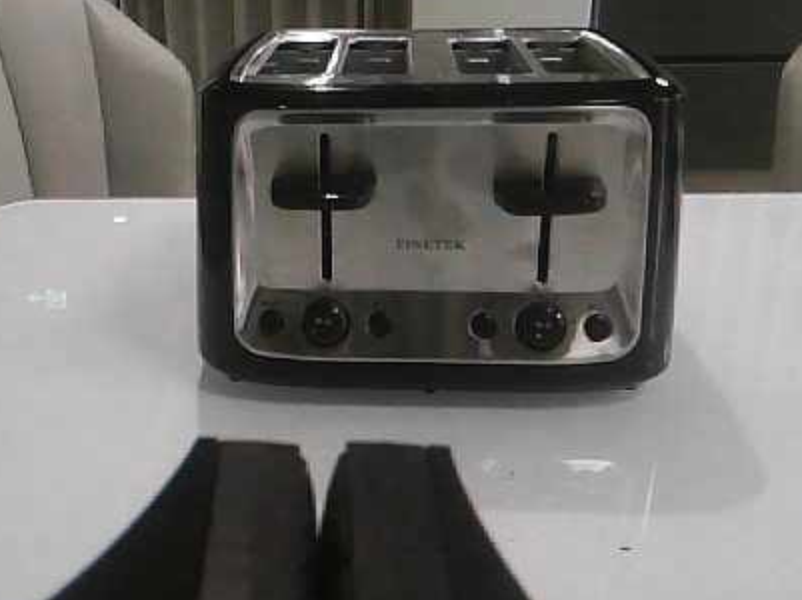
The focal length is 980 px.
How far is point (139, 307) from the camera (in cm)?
68.9
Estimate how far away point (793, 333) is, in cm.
62.8
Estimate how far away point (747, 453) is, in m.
0.495
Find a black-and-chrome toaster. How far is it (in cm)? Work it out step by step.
Location: (439, 209)
Endpoints: (199, 209), (677, 209)
Span in the image = 677 - 199 = 478 px
Physical span: about 24.8 cm
Distance from the camera = focal length * physical span / span in the image = 980 * 24.8 / 478 = 50.8 cm
